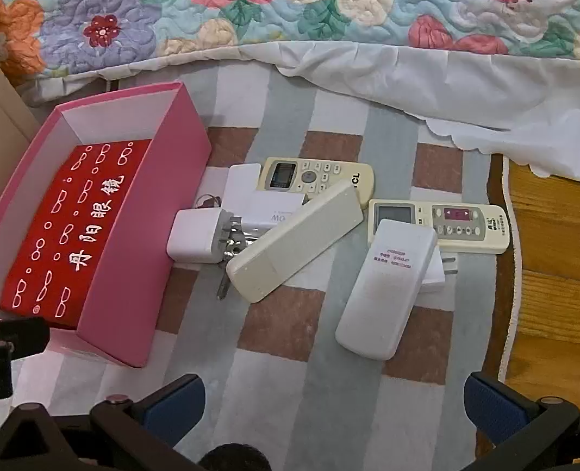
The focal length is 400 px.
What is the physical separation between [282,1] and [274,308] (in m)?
0.337

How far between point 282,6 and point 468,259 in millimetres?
343

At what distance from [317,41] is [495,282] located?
325 millimetres

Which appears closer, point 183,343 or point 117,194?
point 183,343

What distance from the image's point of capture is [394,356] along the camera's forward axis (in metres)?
0.333

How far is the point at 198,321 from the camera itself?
379 millimetres

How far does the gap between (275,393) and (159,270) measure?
6.52 inches

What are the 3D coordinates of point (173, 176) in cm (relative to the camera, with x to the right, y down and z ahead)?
(-12.2, -6.3, 41.1)

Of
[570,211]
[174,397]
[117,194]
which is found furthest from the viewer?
[117,194]

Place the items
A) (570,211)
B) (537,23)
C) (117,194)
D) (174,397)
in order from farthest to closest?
(117,194), (570,211), (537,23), (174,397)

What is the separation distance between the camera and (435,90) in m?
0.401

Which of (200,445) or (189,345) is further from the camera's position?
(189,345)

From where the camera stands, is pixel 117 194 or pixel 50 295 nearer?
pixel 50 295

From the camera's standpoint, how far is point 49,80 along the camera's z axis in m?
0.463

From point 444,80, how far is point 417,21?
0.072 metres

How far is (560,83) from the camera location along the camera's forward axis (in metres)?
0.338

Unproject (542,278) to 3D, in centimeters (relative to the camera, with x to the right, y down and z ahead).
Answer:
(24.7, 3.7, 34.1)

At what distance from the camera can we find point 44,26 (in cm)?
40.4

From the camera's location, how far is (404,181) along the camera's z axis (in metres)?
0.423

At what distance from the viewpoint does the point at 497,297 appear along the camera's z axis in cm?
33.9

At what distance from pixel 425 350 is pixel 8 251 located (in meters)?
0.469

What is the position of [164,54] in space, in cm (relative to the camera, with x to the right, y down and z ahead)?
(-16.5, -23.6, 46.9)

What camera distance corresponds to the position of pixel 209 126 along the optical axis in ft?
1.701
